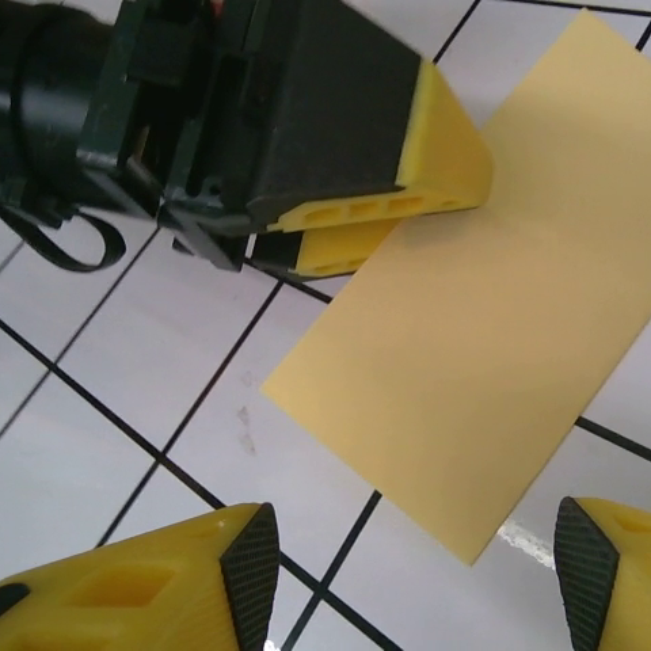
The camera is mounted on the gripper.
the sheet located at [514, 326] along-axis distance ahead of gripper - 10.6cm
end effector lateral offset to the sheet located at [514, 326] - 3.7cm right
